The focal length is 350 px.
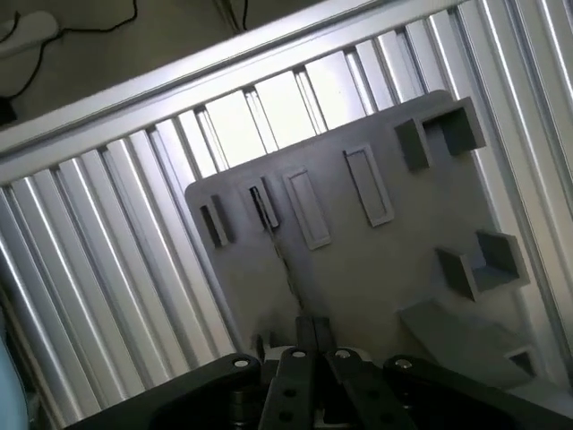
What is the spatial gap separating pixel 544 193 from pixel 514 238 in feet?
0.241

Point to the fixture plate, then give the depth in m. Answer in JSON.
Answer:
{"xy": [376, 270], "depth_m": 0.261}

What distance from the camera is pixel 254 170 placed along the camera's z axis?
0.257m

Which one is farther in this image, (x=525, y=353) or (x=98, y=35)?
(x=98, y=35)

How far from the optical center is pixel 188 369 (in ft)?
0.905

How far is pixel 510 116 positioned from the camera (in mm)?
261

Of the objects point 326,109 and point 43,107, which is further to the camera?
point 43,107

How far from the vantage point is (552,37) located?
256mm

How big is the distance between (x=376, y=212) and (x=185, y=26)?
108.0 cm

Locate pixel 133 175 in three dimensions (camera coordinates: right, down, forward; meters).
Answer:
(-0.115, -0.033, 0.266)

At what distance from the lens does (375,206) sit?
0.250m

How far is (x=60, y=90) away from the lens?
109.8 cm

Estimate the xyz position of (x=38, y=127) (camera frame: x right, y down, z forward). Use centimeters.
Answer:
(-18.6, -6.9, 26.2)

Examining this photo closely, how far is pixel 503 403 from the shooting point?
0.080 meters

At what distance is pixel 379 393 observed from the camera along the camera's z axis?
8.3 centimetres

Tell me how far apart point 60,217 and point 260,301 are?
0.547 ft

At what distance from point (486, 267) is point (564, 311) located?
0.080 m

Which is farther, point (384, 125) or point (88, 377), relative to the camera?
point (88, 377)
